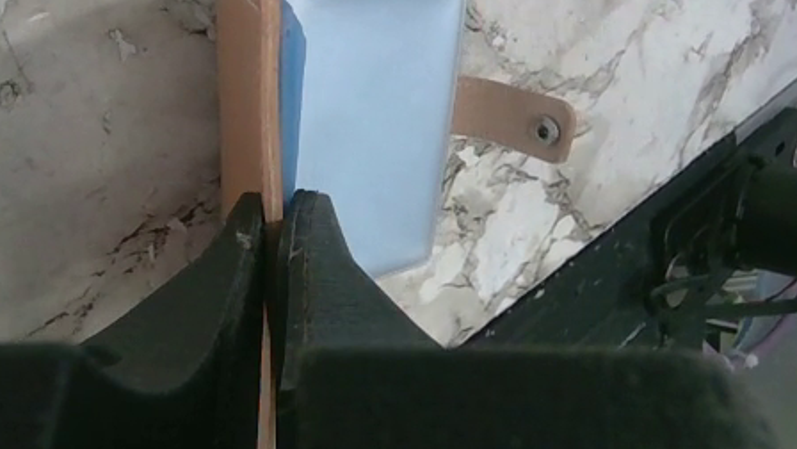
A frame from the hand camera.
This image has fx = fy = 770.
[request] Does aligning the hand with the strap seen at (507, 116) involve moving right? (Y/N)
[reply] Y
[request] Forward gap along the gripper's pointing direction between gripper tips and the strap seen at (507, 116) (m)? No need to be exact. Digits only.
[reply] 0.07
